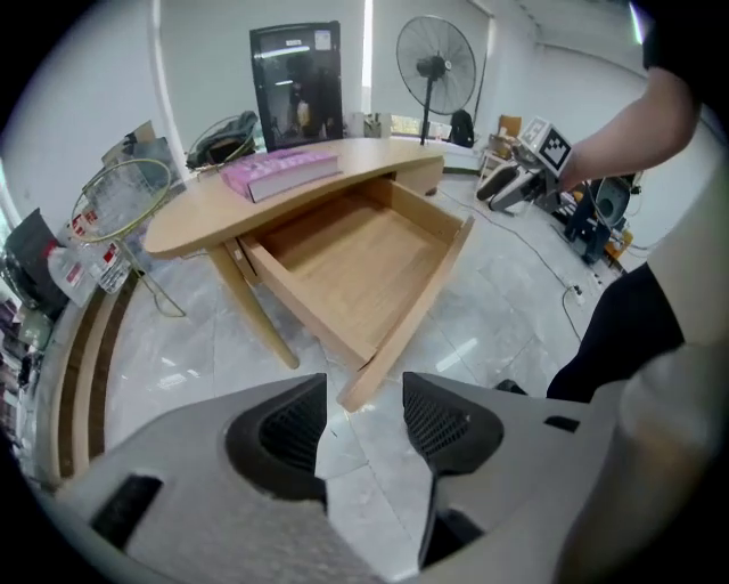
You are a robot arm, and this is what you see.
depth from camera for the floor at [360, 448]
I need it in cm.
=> 36.2 cm.
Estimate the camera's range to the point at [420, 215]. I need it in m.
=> 0.365 m.
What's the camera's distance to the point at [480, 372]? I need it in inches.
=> 19.1 in.
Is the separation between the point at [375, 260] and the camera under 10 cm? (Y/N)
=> N.
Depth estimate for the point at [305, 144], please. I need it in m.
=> 0.663 m.
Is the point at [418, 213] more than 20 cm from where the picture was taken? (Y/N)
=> Y.
